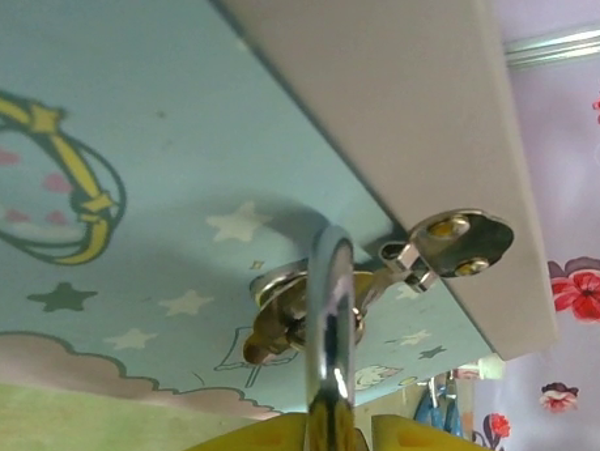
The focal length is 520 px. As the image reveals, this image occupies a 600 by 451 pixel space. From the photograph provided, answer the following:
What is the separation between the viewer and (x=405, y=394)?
38.0cm

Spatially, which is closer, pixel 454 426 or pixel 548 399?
pixel 454 426

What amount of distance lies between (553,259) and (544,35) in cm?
32.8

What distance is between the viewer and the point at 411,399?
387mm

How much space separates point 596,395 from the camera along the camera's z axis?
0.60 metres

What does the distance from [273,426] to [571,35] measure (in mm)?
809

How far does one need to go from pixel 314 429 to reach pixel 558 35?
0.82m

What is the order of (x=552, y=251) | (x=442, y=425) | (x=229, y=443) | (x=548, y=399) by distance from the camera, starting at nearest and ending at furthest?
(x=229, y=443) → (x=442, y=425) → (x=548, y=399) → (x=552, y=251)

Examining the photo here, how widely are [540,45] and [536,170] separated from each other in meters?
0.19

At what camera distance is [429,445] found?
0.07 m

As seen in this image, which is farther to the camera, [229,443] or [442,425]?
[442,425]

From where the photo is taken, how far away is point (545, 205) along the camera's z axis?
0.69m

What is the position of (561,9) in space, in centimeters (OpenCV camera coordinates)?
(35.6, -29.4, 68.6)

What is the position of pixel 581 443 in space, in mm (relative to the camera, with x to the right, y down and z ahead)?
(342, 266, 589)

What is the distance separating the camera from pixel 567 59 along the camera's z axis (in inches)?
29.14

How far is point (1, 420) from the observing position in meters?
0.12

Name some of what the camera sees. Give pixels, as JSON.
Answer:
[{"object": "pastel cartoon tin", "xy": [114, 131]}]

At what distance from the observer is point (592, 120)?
27.47 inches
